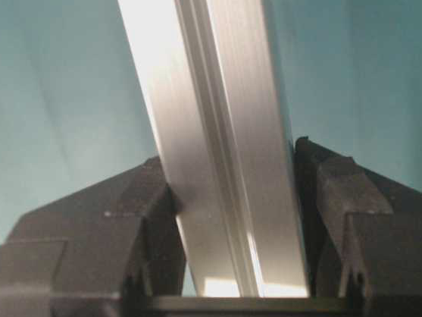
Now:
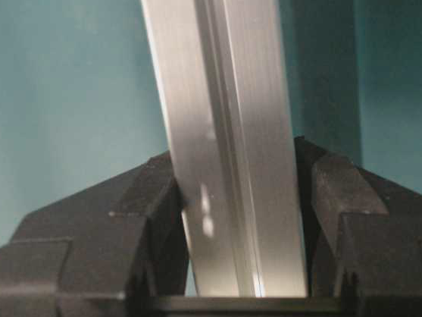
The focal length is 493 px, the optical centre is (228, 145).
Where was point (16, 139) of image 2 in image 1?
[116, 51]
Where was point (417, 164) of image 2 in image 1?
[327, 56]
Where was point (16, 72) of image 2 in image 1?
[117, 15]
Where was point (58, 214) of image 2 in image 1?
on the gripper
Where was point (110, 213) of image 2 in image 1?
on the gripper
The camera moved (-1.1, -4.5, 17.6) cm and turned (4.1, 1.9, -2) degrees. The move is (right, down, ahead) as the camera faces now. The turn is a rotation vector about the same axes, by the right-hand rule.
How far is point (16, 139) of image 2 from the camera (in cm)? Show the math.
Match in image 1: (116, 51)
Lens distortion: small
With the camera's turn undone = (116, 51) rotated by (-4.1, -1.9, 2) degrees = (103, 82)
Disparity in x = 103 - 16 = 87 px
Pixels from centre = 103 - 228 = -125 px
Depth = (focal length * move right - pixels from centre * move ahead) / disparity = (493 * (-1.1) - (-125) * 17.6) / 87 = (-542.3 - (-2200)) / 87 = 1657.7 / 87 = 19.1 cm
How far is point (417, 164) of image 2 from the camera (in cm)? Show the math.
Match in image 1: (327, 56)
Lens distortion: small
With the camera's turn undone = (327, 56) rotated by (-4.1, -1.9, 2) degrees = (312, 96)
Disparity in x = 312 - 417 = -105 px
Pixels from centre = 312 - 228 = 84 px
Depth = (focal length * move right - pixels from centre * move ahead) / disparity = (493 * (-1.1) - 84 * 17.6) / (-105) = (-542.3 - 1478.4) / (-105) = -2020.7 / (-105) = 19.2 cm
